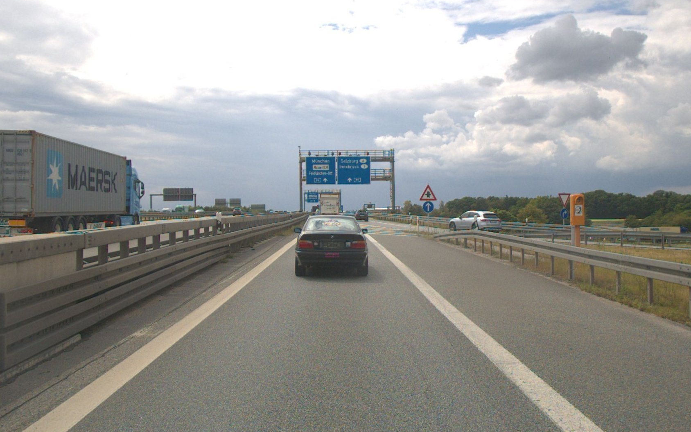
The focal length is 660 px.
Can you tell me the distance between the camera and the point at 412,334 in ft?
26.5

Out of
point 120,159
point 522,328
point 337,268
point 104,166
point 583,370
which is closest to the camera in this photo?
point 583,370

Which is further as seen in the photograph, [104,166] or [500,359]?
[104,166]

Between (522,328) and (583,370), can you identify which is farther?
(522,328)

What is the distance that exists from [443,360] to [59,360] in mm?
3845

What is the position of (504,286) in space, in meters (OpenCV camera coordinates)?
(3.17, 1.35, 13.21)

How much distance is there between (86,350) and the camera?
714 cm

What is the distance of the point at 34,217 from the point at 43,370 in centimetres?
1894

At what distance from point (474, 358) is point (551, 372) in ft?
2.82

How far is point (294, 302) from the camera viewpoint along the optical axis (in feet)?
35.1

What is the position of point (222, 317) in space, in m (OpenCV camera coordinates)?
(-1.71, 1.35, 9.25)

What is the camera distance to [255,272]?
15788 millimetres

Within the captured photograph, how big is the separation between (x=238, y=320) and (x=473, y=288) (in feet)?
17.7

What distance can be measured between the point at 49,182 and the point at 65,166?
1.82 meters

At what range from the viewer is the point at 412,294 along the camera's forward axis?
38.6ft

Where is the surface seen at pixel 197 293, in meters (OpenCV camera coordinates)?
(-2.65, 1.32, 11.85)

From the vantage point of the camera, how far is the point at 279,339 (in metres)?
7.79

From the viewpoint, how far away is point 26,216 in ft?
74.5

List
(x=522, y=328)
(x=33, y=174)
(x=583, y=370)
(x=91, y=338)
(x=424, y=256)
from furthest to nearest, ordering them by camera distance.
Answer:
(x=33, y=174) → (x=424, y=256) → (x=522, y=328) → (x=91, y=338) → (x=583, y=370)

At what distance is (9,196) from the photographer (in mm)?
21499

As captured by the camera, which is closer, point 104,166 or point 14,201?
point 14,201

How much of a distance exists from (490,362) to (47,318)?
14.6ft

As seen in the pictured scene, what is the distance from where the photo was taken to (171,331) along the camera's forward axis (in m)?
8.30
